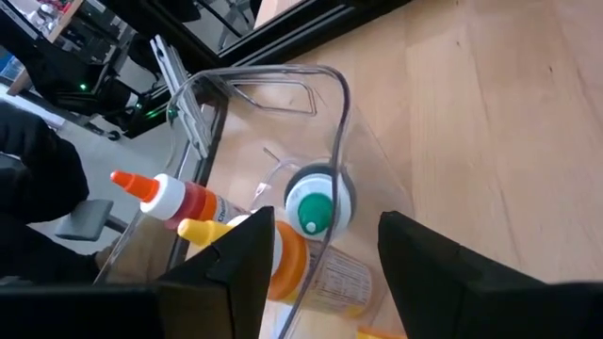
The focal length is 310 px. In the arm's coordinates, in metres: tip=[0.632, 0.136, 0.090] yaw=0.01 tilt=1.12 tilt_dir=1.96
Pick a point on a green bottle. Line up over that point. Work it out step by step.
Green bottle: at (317, 203)
Where the gripper would land: (341, 228)
Offset right in the image ≈ -0.008 m
Offset up in the image ≈ 0.011 m
Image right, in the arm's axes = (cos(yaw), sin(yaw)) = (cos(0.01), sin(0.01)) = (1.000, 0.010)
Image up, in the arm's axes = (-sin(yaw), cos(yaw)) = (-0.010, 1.000)
Move = offset right × image right + offset up × image up = -0.008 × (1.000, 0.010) + 0.011 × (-0.010, 1.000) = (-0.008, 0.011) m
Goal = tip + move = (0.632, 0.136) + (-0.008, 0.011) = (0.624, 0.147) m
Distance to move = √((-0.008)² + 0.011²) = 0.014 m
Already lined up (within 0.02 m)? 0.014 < 0.02, so yes
